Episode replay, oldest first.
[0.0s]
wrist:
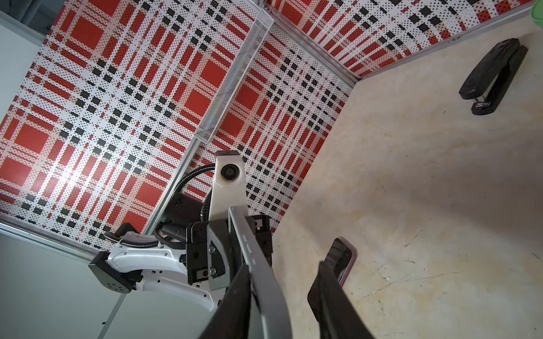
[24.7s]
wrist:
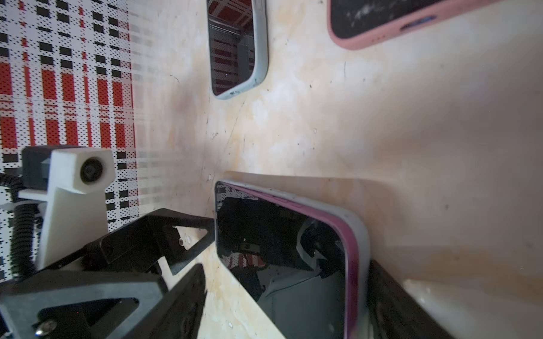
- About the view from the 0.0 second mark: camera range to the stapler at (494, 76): 0.270 m
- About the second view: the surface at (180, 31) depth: 0.267 m
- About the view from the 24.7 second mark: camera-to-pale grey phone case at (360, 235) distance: 0.089 m
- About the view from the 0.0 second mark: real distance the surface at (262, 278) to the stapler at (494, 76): 0.411 m
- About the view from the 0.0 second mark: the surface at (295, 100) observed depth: 0.802 m
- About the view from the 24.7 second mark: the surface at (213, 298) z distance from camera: 0.239 m
